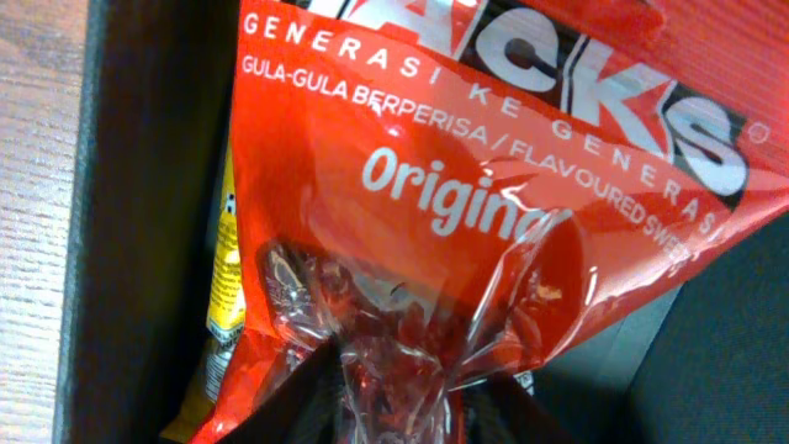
Q: Vertically, in the tool's frame, how far is it from the tool tip's line to the red snack packet? [mm] A rough figure will do.
A: 53 up
Q: Operator check: the red snack packet left or right of TCP?
A: right
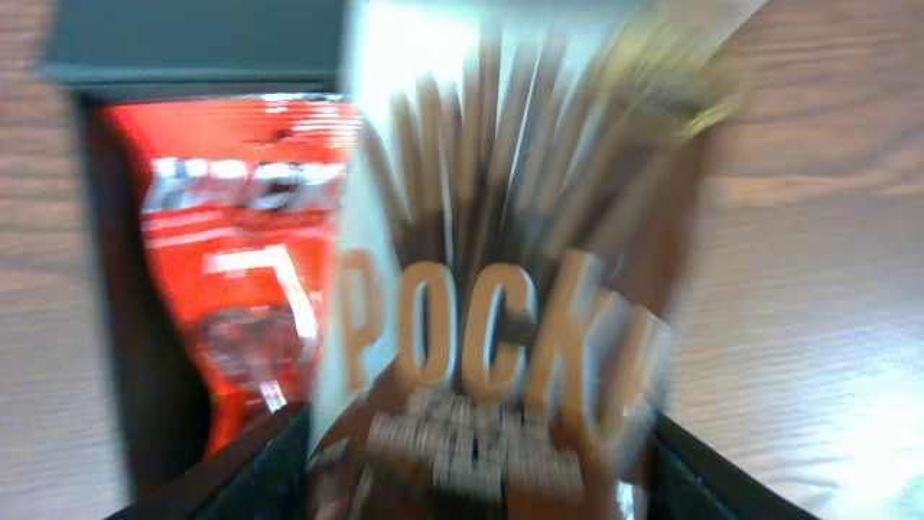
Q: Vertically, in the tool's frame, how far is it from the tool tip's line to the red snack packet? [mm] A rough figure will do.
A: 34 up
Q: Operator check: the red snack packet left or right of TCP?
A: left
